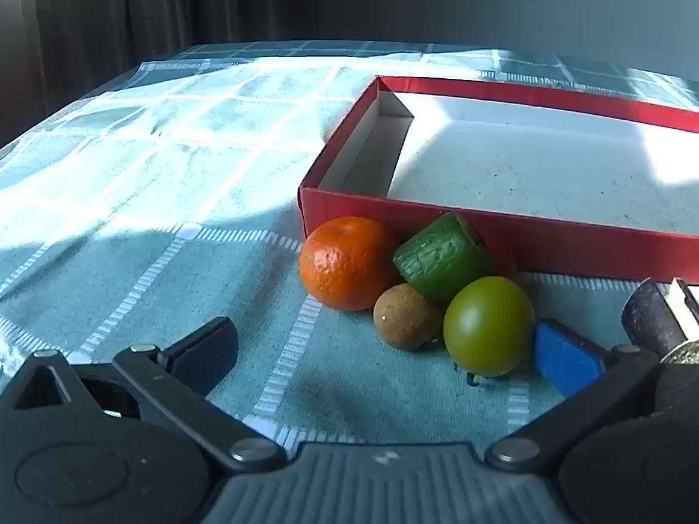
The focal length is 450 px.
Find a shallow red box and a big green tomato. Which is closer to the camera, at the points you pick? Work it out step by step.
Shallow red box: pixel (586, 185), depth ~ 27.7 cm
Big green tomato: pixel (489, 318), depth ~ 13.9 cm
Depths: 13.9 < 27.7
Closer: big green tomato
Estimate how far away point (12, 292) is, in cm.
18.1
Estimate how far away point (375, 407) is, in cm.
14.9
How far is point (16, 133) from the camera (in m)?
0.598
